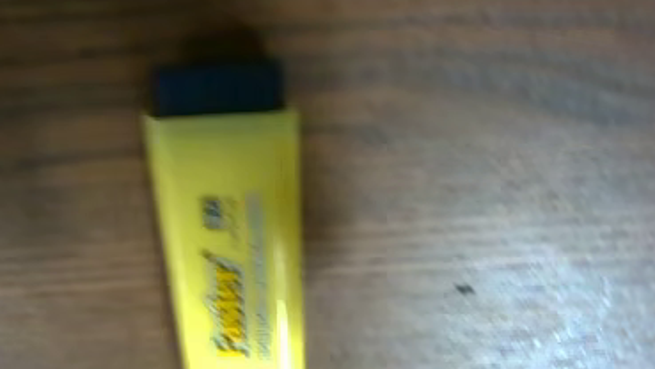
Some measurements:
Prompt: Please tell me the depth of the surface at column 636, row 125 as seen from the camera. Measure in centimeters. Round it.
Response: 12 centimeters

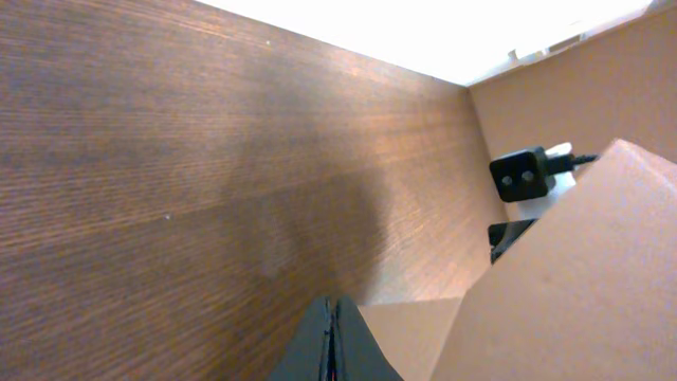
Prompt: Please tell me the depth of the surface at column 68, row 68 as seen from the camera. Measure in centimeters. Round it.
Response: 17 centimeters

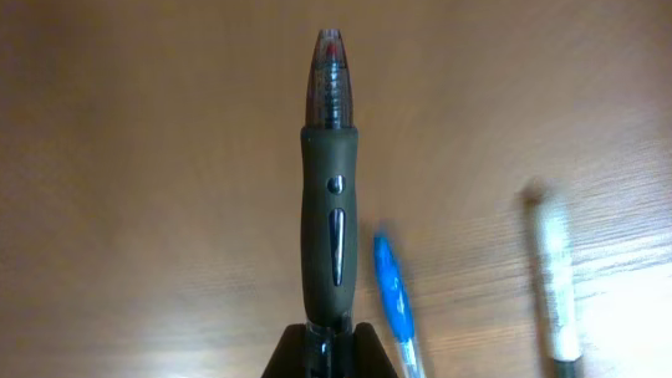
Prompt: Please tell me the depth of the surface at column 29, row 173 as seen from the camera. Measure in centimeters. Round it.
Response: 20 centimeters

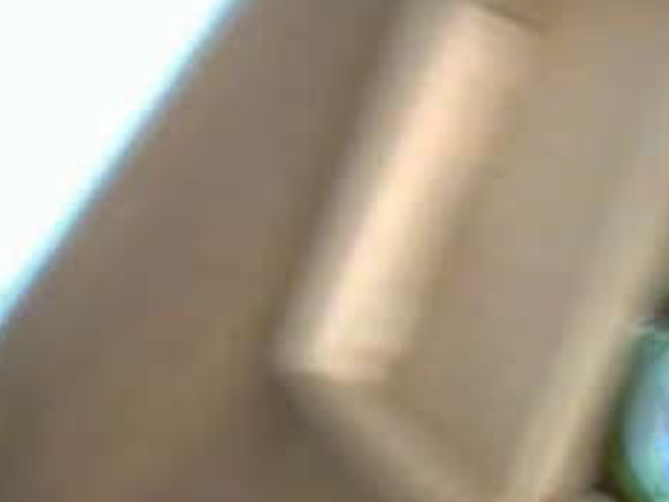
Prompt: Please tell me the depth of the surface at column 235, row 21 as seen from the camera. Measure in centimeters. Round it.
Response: 50 centimeters

